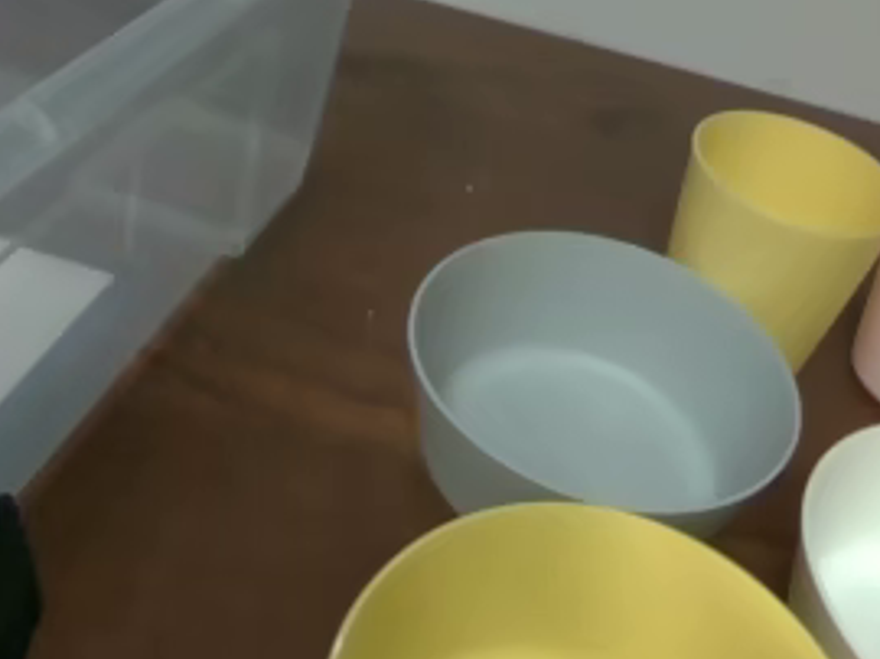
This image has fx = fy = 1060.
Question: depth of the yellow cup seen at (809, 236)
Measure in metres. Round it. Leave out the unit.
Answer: 0.33

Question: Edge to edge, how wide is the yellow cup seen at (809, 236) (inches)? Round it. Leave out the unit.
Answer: 3

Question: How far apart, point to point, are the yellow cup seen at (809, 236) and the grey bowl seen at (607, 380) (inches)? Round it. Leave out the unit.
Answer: 3

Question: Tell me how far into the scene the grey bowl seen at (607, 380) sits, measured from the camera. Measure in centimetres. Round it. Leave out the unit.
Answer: 37

